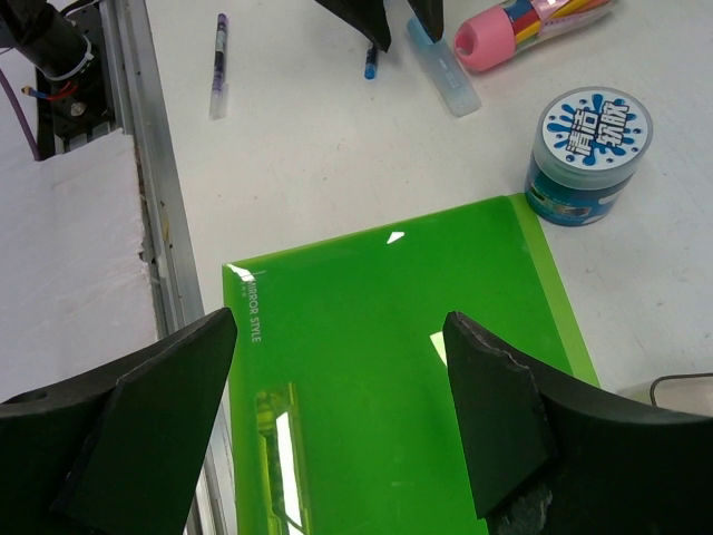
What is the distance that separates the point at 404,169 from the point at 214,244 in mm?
177

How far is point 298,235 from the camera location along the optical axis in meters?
0.366

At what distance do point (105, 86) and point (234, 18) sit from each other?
16.7 centimetres

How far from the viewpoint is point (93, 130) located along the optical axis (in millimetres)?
480

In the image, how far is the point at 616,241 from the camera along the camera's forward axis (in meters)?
0.302

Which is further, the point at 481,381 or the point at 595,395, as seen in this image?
the point at 481,381

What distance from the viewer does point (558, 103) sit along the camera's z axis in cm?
27.1

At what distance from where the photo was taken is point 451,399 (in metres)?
0.291

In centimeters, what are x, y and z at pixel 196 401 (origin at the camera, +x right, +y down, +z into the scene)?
(-4.3, 3.4, 11.7)

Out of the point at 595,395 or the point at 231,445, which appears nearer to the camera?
the point at 595,395

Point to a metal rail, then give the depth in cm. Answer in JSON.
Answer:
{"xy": [157, 201], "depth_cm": 42.8}

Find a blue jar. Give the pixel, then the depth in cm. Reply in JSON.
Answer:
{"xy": [589, 156], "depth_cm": 25.5}

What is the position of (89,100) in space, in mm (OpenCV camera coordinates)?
(-302, -196, 488)

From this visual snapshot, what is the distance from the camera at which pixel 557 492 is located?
2.74 inches

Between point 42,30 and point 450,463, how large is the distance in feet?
1.861

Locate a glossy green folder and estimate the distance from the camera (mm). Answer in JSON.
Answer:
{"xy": [390, 390], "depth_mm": 301}

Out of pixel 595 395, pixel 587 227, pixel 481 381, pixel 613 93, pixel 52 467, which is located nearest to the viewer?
pixel 52 467

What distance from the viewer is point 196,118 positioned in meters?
0.444

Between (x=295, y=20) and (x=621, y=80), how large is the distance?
31.9 cm

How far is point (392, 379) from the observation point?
30.4 cm
